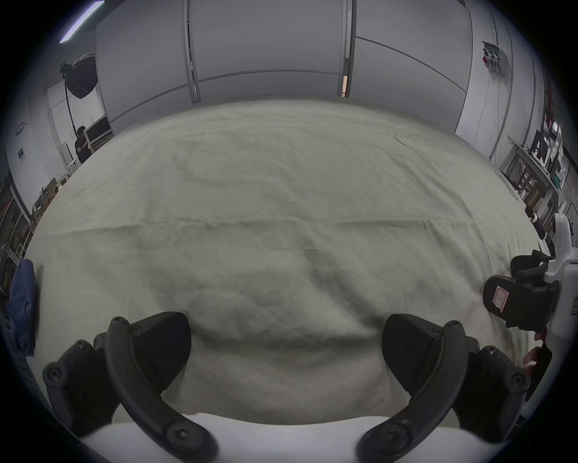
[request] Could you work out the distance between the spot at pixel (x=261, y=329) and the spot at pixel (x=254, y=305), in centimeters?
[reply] 1.3cm
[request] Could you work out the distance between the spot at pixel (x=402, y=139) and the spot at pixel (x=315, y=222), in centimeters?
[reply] 28.1cm
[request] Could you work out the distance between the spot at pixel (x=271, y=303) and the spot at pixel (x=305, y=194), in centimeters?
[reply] 8.4cm
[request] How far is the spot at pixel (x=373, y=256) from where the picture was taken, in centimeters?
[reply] 9.7cm
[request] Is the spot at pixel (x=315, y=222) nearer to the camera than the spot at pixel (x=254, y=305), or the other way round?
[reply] The spot at pixel (x=254, y=305)
